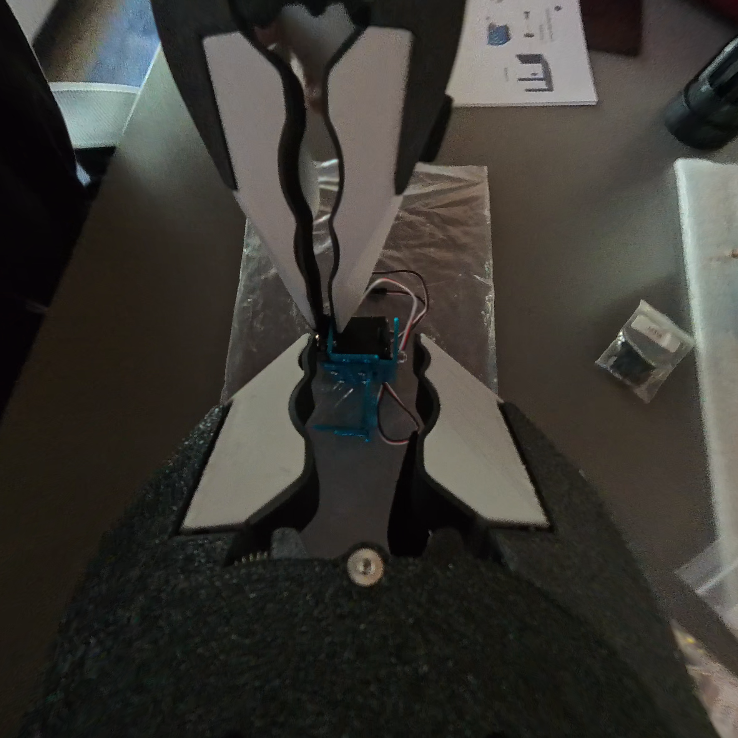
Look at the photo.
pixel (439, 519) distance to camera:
71 mm
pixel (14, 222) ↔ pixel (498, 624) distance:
311 mm
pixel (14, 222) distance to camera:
194 mm
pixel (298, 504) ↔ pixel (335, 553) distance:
128 mm
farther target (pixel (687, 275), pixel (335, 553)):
pixel (687, 275)
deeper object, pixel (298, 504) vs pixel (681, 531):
pixel (681, 531)
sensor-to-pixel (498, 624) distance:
45 mm
